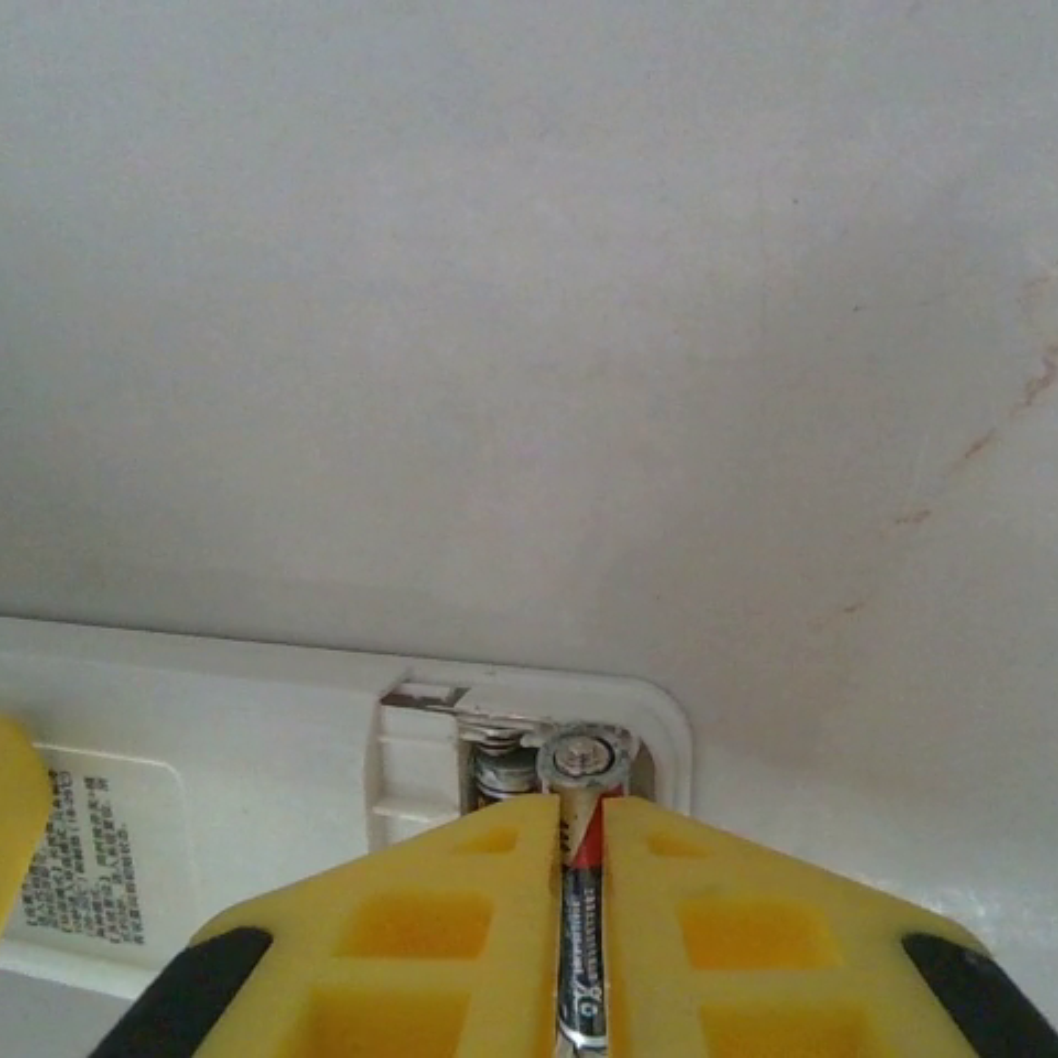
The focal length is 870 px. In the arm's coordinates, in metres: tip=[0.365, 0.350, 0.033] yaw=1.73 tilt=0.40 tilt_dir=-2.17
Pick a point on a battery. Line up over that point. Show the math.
Battery: pixel (580, 926)
Spot straight below the gripper: (610, 796)
Gap right in the picture ≈ 0.000 m
Gap up in the picture ≈ -0.010 m
Picture right, in the arm's axes = (cos(yaw), sin(yaw)) = (cos(1.73), sin(1.73)) = (-0.159, 0.987)
Picture up, in the arm's axes = (-sin(yaw), cos(yaw)) = (-0.987, -0.159)
Move = gap right × picture right + gap up × picture up = 0.000 × (-0.159, 0.987) + (-0.010) × (-0.987, -0.159) = (0.010, 0.002) m
New position = tip + move = (0.365, 0.350) + (0.010, 0.002) = (0.375, 0.352) m
Distance to move = √(0.010² + 0.002²) = 0.010 m
Already lined up (within 0.02 m)? 0.010 < 0.02, so yes
